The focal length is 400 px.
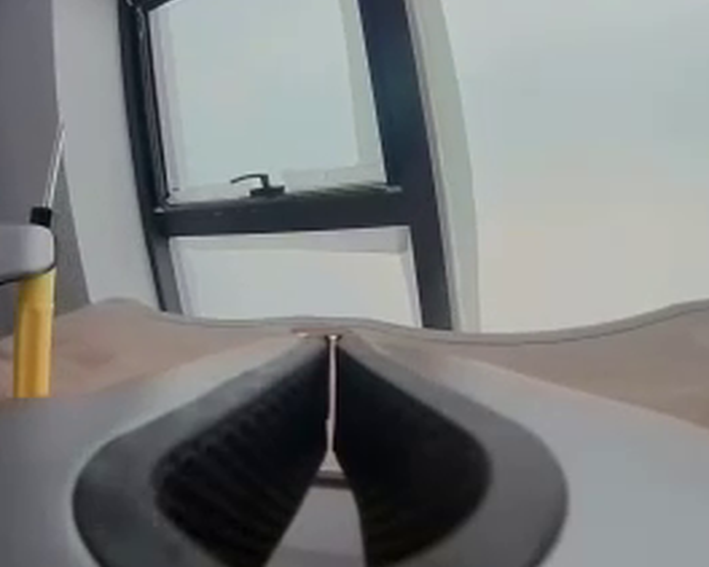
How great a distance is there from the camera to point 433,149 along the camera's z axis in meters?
0.878

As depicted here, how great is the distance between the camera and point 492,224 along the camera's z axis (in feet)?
3.212

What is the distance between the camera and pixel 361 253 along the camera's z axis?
1104 mm

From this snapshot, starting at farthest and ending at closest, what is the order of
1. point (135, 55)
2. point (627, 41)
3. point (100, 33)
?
point (135, 55) > point (100, 33) > point (627, 41)

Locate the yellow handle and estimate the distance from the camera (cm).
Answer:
(30, 342), 18.0 cm

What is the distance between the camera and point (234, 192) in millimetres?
1199

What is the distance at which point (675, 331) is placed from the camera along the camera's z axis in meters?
0.504

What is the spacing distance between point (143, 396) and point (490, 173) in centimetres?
97.0

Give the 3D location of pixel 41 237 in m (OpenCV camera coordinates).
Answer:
(-0.151, -0.012, 0.169)

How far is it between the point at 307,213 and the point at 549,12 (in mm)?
794

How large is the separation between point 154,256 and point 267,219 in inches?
18.02

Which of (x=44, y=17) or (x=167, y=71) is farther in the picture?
(x=167, y=71)

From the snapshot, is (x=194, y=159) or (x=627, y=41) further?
(x=194, y=159)

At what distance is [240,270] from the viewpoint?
1.286 metres

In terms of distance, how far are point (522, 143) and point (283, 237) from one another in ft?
2.300

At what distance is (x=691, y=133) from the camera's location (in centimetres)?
73.5

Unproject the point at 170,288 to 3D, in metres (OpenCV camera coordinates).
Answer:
(-0.627, 0.043, 1.359)

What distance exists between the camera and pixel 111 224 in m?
1.138
